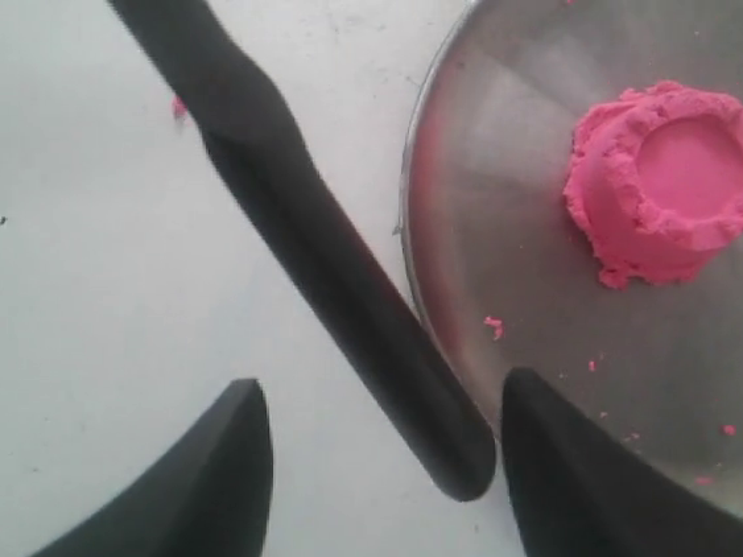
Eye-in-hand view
1. Compute the distance between the fingertips and the dough at x=672, y=177. In centimetres, please. A rough figure will do.
18
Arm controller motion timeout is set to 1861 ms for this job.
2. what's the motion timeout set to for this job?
1861 ms
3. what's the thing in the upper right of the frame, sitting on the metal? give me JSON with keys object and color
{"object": "molded lump of crumbly, dough-like material", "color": "pink"}
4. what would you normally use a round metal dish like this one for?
It's normally used to hold or serve things, usually food.
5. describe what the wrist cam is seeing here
A black bar or handle runs diagonally from the top left over a white surface, with its rounded end between two dark gripper fingers. On the right is a round grey metal dish holding a molded lump of crumbly pink material. Small pink crumbs are scattered around it.
6. Determine the lateral and vertical displacement of the end effector required to align it with the plate at x=510, y=159 in the gripper's own frame. In centimetres, please. A rough figure will do.
right by 6 / up by 3
